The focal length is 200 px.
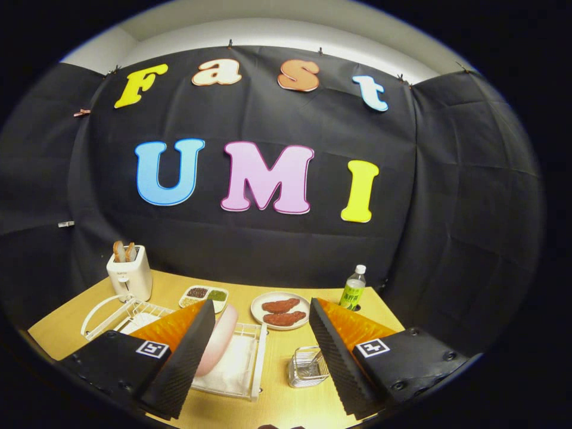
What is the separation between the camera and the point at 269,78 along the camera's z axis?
0.671 m

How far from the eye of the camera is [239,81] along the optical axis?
652 millimetres

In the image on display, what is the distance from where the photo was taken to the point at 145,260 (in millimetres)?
537

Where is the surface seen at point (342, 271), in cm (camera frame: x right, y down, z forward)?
(27.1, 30.3, 86.0)

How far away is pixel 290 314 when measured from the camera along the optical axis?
1.662ft

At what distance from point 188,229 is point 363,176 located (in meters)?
0.786

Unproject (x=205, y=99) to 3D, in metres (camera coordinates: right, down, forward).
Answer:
(-0.324, -0.570, 0.642)

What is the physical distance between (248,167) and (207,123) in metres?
0.283

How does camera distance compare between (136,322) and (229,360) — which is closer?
(229,360)

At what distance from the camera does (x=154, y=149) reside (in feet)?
2.079

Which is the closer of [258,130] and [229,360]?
[229,360]

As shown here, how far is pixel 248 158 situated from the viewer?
716mm

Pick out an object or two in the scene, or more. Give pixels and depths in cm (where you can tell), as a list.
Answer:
- green-labelled bottle (353,288): 50.6 cm
- white wire dish rack (243,370)
- small wire basket (307,367)
- white toaster (129,276): 41.2 cm
- pink plate (220,340)

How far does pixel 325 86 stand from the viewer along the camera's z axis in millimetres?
718

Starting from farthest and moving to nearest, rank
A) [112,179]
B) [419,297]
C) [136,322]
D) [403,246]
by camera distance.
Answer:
[403,246], [419,297], [112,179], [136,322]

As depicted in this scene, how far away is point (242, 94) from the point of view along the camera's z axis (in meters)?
0.666

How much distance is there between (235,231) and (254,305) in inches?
13.39

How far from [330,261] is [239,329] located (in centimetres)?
53.1
